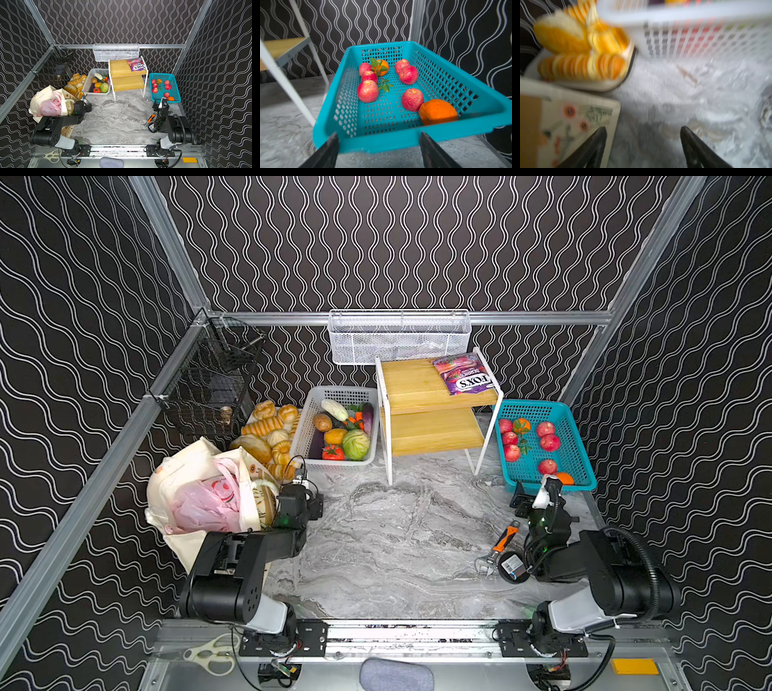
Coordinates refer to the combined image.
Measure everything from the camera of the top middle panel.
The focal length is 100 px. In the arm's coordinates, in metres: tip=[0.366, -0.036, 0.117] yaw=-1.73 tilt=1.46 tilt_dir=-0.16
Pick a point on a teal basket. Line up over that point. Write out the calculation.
Teal basket: pixel (381, 139)
Going straight down, the gripper lands at: (378, 145)
Error right in the image ≈ 0.002 m
Error up in the image ≈ 0.005 m
Image right, in the arm's axes = (cos(yaw), sin(yaw)) = (cos(-1.73), sin(-1.73)) = (-0.159, -0.987)
Image up, in the arm's axes = (-sin(yaw), cos(yaw)) = (0.987, -0.159)
Move = error right * image right + error up * image up = 0.002 * (-0.159, -0.987) + 0.005 * (0.987, -0.159) = (0.005, -0.003) m
New position = tip + move = (0.366, -0.036) + (0.005, -0.003) = (0.371, -0.039) m
Distance to move = sqrt(0.005^2 + (-0.003)^2) = 0.006 m
Lined up already (within 0.02 m)? 0.006 < 0.02, so yes
